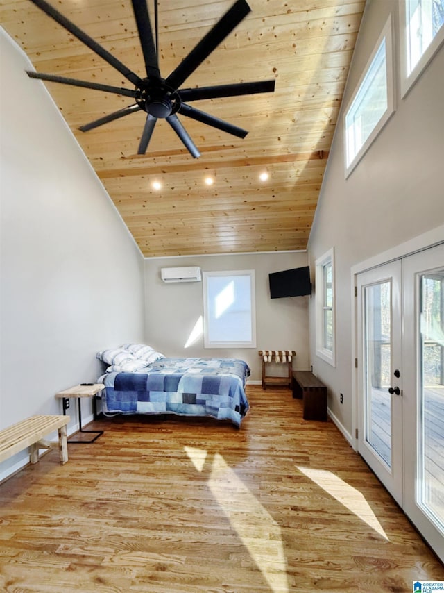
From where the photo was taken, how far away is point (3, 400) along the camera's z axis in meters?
2.45

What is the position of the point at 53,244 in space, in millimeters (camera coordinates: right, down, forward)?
(-1915, -586, 3076)

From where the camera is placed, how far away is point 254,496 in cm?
215

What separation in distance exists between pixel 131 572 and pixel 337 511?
1.43m

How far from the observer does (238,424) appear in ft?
10.9

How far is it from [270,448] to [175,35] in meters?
4.27

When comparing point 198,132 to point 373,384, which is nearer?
point 373,384

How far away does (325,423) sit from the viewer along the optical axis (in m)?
3.48

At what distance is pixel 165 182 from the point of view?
13.1 feet

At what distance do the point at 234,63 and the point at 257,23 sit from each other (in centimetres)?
37

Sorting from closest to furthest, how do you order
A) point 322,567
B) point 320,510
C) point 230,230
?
1. point 322,567
2. point 320,510
3. point 230,230

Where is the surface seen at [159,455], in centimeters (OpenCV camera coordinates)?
(-65, 164, 282)

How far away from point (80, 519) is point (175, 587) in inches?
35.5

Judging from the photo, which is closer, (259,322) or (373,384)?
(373,384)

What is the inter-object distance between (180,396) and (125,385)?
776 millimetres

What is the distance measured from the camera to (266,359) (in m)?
5.07

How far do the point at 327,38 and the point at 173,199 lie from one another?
2.61m

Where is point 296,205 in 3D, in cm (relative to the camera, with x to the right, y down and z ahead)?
(118, -143, 430)

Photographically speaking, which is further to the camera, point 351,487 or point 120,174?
point 120,174

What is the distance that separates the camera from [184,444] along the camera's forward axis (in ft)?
9.98

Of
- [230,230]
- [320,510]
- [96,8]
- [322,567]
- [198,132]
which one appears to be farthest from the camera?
[230,230]

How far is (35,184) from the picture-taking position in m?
2.84

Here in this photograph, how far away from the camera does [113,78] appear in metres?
2.99
